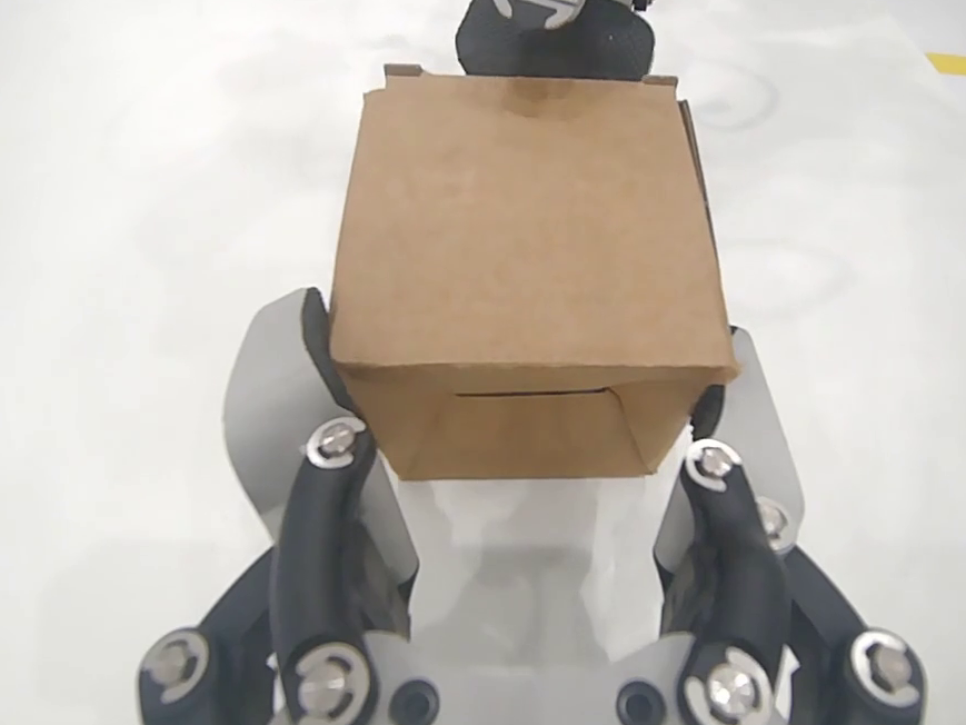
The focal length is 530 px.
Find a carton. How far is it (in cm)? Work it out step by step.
Location: (521, 238)
Edge pixels: (334, 274), (719, 274)
Size in pixels = 719 - 334 = 385 px
True size: about 7.9 cm
Distance from the camera = focal length * true size / size in pixels = 530 * 7.9 / 385 = 10.9 cm
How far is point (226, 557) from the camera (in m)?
0.148
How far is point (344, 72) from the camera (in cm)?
27.6
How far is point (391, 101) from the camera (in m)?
0.133
